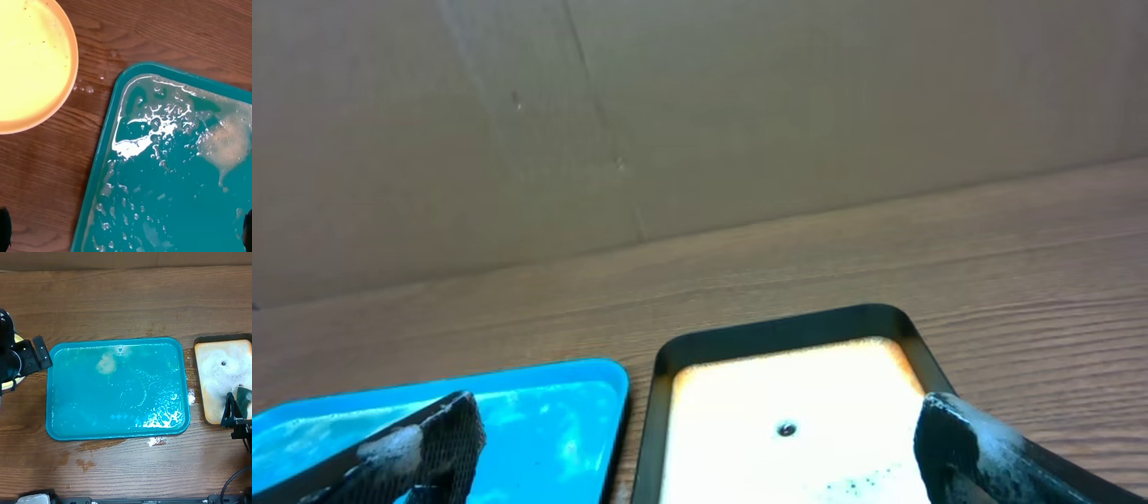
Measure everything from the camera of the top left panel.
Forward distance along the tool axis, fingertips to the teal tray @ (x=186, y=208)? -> 18.4 cm
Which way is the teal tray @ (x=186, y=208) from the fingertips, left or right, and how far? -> 8.1 cm right
